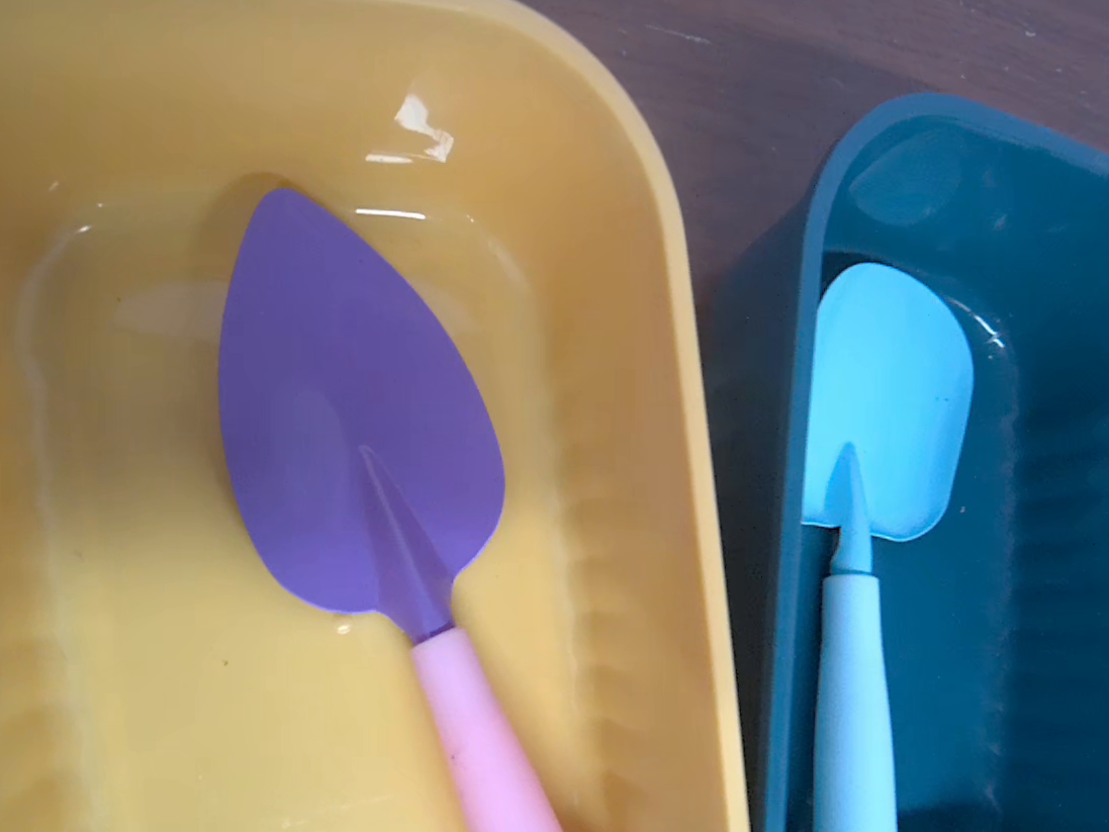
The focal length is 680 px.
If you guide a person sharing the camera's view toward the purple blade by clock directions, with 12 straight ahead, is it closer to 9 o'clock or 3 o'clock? 9 o'clock.
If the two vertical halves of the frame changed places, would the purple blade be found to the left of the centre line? No.
